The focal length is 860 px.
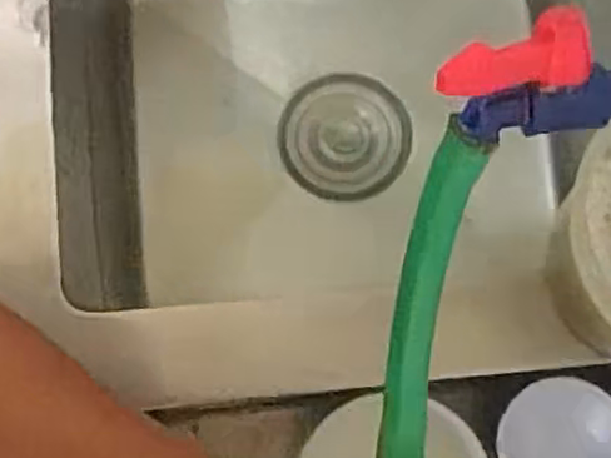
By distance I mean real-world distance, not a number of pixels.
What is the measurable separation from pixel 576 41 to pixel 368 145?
0.513m

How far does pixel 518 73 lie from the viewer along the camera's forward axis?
296 millimetres

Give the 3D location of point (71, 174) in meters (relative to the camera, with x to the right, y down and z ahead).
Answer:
(-0.190, -0.045, 0.703)

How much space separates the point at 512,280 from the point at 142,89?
1.246 ft

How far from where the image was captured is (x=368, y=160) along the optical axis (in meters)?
0.813

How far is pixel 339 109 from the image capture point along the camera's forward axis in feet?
2.685

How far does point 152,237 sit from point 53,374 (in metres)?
0.429

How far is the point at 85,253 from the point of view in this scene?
0.681m

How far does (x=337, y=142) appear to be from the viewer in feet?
2.687

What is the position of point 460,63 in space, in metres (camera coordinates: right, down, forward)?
(0.051, -0.055, 0.283)

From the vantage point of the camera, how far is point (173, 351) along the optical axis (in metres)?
0.549

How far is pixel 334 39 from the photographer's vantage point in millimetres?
815

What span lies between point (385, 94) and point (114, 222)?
28.3cm

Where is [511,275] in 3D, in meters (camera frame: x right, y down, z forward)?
(0.166, 0.038, 0.695)

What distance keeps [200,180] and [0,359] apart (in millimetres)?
444

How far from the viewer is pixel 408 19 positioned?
0.803 m

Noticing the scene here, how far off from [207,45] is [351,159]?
0.170 m

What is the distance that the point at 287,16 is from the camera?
819 millimetres
